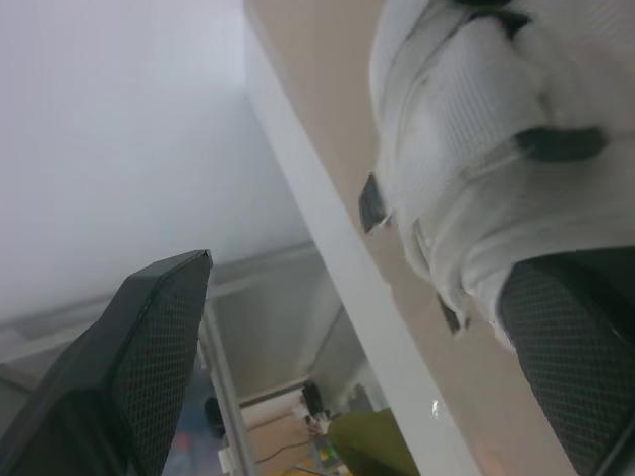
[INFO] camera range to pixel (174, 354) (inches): 3.0
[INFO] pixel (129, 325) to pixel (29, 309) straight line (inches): 39.3
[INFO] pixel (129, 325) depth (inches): 2.4
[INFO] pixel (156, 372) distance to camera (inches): 2.7
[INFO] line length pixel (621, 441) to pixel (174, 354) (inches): 3.0
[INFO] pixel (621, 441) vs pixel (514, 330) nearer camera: pixel (621, 441)
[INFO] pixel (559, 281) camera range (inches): 2.8
